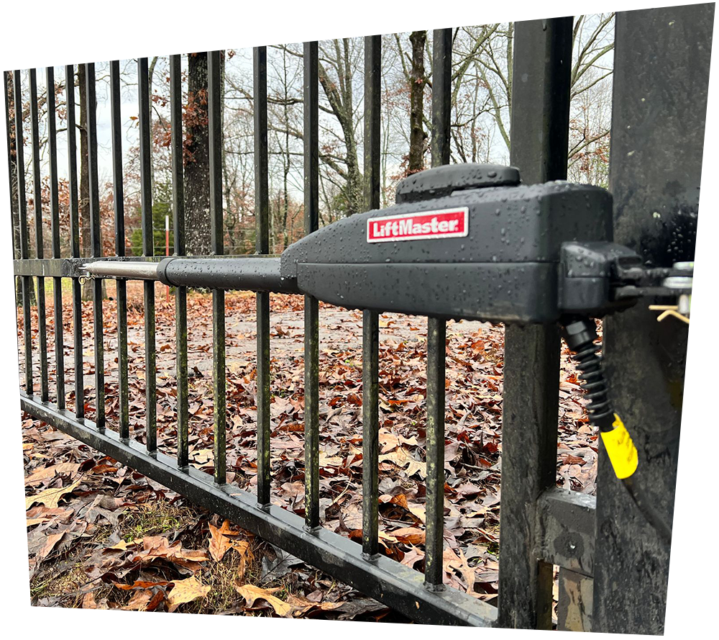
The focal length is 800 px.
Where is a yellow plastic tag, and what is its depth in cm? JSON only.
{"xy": [620, 449], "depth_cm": 96.1}
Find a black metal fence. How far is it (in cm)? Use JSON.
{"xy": [527, 347], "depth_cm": 111.8}
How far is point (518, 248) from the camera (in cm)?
90.2
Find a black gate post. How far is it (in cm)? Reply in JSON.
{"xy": [635, 332], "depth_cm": 99.1}
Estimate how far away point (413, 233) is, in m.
1.00
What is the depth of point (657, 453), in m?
1.00
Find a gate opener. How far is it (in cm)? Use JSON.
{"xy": [469, 268], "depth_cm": 94.7}
